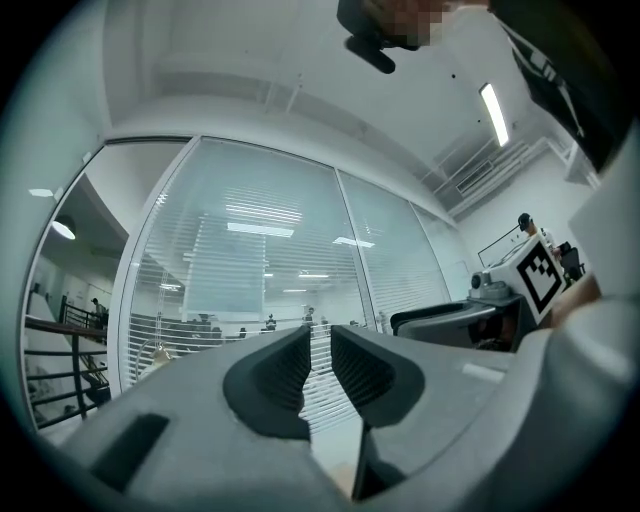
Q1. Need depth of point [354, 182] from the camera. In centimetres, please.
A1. 126.6 cm

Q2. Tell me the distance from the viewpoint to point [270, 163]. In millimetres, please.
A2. 913 mm

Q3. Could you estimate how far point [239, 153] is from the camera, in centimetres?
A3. 83.8 cm

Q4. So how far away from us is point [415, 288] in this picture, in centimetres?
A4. 97.6 cm

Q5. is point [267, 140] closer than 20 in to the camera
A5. no

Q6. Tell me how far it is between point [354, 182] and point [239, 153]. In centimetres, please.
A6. 95.5 cm

